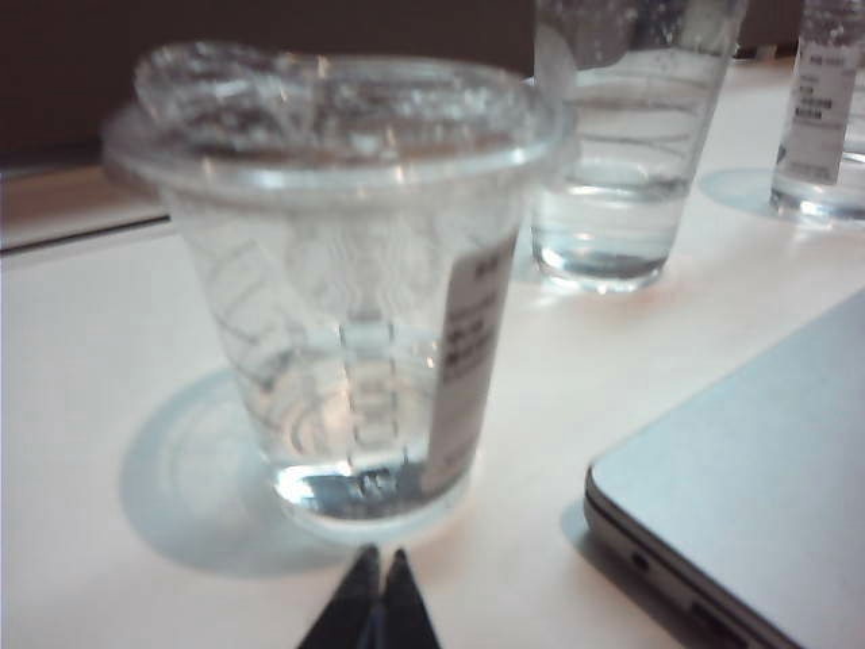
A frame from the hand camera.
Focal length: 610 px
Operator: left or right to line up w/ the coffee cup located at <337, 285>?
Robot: Left
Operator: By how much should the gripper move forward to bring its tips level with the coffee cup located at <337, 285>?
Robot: Roughly 0.044 m
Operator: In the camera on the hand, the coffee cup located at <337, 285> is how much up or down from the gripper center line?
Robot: 0.028 m up
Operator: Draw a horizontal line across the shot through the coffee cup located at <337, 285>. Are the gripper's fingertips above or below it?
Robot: Below
